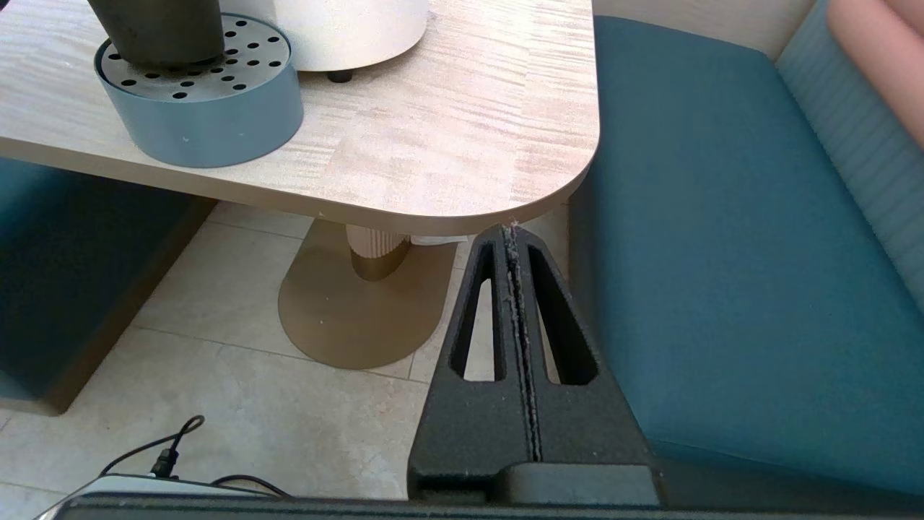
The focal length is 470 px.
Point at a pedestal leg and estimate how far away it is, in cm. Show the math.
Location: (364, 284)
Endpoints: (281, 285), (441, 313)
Apparent span = √((441 - 281)² + (313 - 285)²) = 162 px
Physical span ≈ 40.1 cm
Distance = focal length × physical span / apparent span = 470 × 40.1 / 162 = 116.3 cm
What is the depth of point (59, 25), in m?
0.415
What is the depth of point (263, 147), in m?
0.319
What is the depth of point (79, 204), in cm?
77.2
